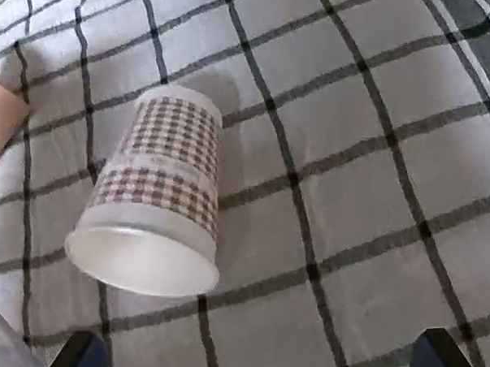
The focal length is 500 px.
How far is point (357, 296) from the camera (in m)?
0.229
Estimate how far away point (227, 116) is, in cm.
29.5
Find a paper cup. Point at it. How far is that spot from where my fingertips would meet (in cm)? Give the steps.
Where the fingertips would meet: pixel (261, 342), depth ~ 12.9 cm
Paper cup: pixel (145, 230), depth ~ 20.0 cm
Ahead = object depth - fingertip depth = 20.0 - 12.9 = 7.1 cm
Right of the fingertips ~ -4.7 cm
Down from the fingertips ~ -2.6 cm
Total distance = sqrt(ahead**2 + right**2 + down**2) = sqrt(7.1**2 + (-4.7)**2 + (-2.6)**2) = 8.9 cm
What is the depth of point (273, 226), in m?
0.257
